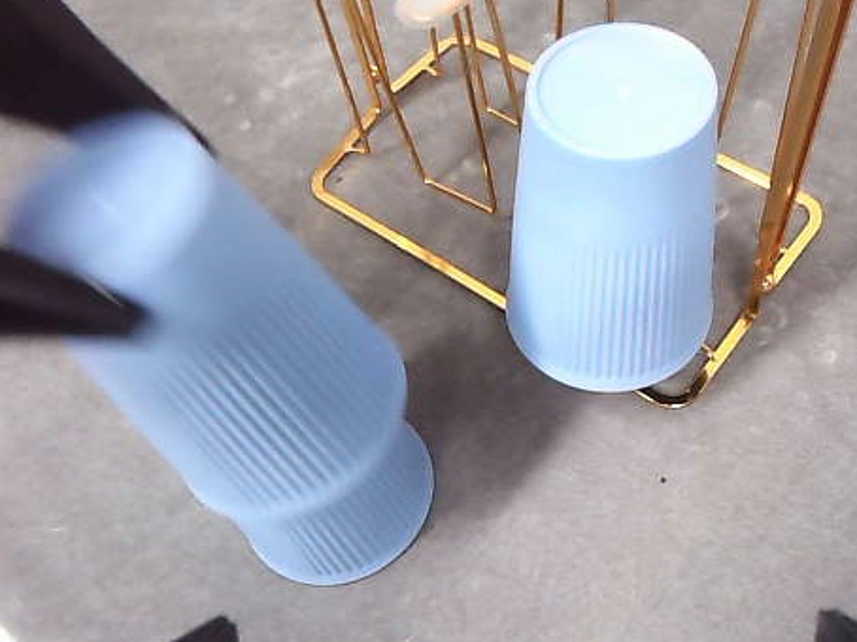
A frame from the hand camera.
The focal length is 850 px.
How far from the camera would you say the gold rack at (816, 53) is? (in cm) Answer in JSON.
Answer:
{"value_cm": 26.1}
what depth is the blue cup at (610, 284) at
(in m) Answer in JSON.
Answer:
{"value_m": 0.254}
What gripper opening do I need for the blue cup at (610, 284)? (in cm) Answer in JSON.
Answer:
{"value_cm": 5.7}
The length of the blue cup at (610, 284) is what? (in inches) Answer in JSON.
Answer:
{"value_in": 4.5}
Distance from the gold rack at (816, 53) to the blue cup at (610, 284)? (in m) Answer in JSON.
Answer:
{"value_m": 0.096}
